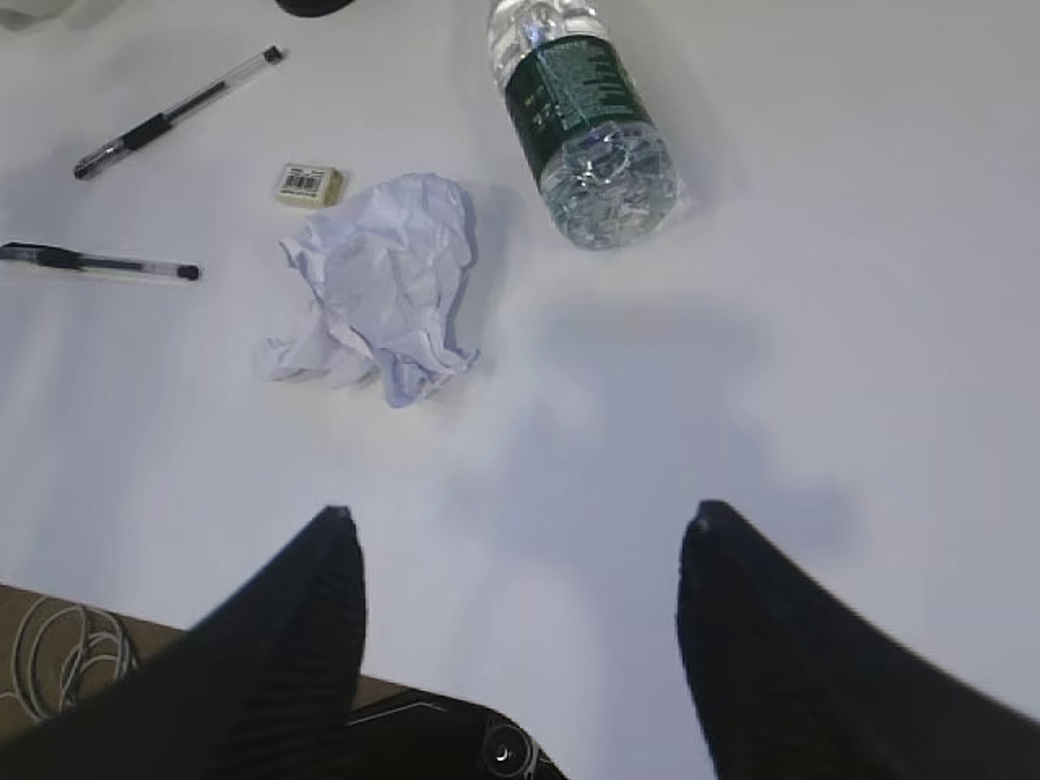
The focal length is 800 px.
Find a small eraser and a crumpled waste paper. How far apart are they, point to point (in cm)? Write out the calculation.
Small eraser: pixel (307, 184), depth ≈ 43.9 cm
Crumpled waste paper: pixel (385, 285), depth ≈ 35.3 cm
Gap across the image ≈ 8.5 cm
Depth gap = 43.9 − 35.3 = 8.6 cm
Total distance = √(gap across the image² + depth gap²) = √(8.5² + 8.6²) = 12.1 cm
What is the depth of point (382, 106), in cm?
45.6
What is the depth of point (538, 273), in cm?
39.1
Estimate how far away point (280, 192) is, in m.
0.444
